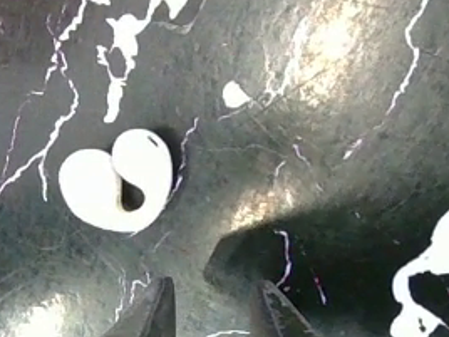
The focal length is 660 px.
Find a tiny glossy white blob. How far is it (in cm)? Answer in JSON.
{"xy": [92, 173], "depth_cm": 15.6}
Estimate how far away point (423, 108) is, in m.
0.12
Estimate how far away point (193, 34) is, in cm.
14.5
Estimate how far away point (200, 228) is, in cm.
15.6
